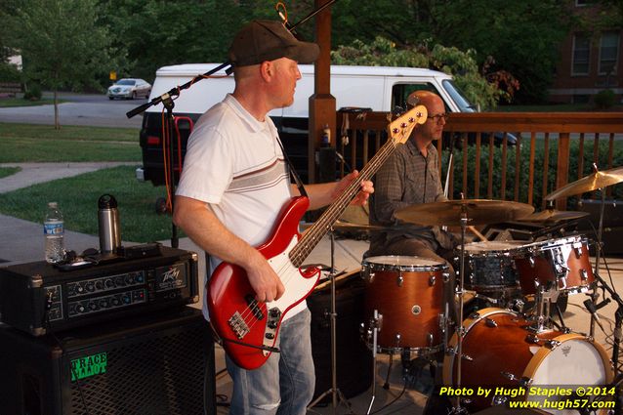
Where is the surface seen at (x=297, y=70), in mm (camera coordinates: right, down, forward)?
(-58, -557, 2965)

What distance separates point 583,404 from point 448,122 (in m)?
4.51

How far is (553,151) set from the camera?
9734 millimetres

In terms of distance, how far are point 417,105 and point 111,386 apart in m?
2.27

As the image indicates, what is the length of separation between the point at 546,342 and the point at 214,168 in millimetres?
2005

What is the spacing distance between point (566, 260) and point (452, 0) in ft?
48.2

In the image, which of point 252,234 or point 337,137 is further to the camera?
point 337,137

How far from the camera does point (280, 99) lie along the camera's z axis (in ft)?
9.64

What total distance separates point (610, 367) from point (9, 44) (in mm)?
35180

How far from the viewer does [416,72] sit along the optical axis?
10578 millimetres

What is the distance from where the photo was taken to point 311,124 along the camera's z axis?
7941 millimetres

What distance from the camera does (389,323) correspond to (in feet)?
13.7

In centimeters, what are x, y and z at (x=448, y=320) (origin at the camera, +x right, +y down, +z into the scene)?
(80, 66, 425)

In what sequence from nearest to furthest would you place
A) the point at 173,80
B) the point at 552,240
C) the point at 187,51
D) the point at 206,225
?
the point at 206,225, the point at 552,240, the point at 173,80, the point at 187,51

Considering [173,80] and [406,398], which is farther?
[173,80]

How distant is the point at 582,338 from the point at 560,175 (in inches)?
159

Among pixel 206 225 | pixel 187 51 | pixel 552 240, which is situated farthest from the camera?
pixel 187 51

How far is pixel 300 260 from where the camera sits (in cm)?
303

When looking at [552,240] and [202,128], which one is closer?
[202,128]

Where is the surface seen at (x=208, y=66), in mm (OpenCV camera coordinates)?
(-1507, -2057, 10656)

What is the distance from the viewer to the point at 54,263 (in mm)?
3363

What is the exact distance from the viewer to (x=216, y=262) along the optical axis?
9.61 feet

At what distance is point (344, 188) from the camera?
3.43 m
